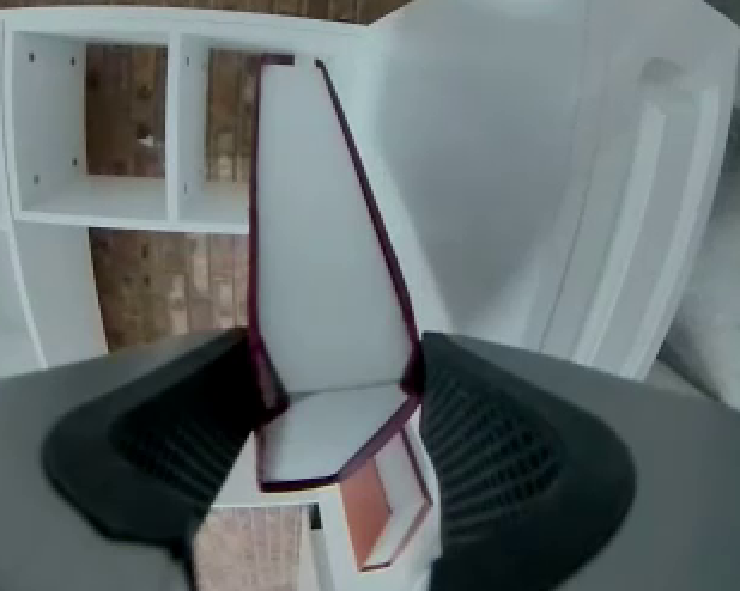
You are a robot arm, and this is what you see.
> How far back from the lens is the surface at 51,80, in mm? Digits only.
375
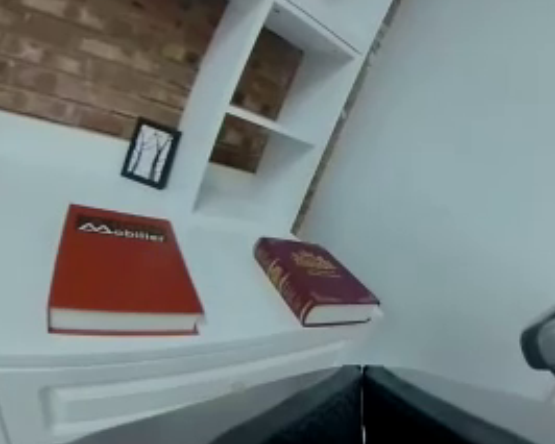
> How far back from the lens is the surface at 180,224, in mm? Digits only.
662
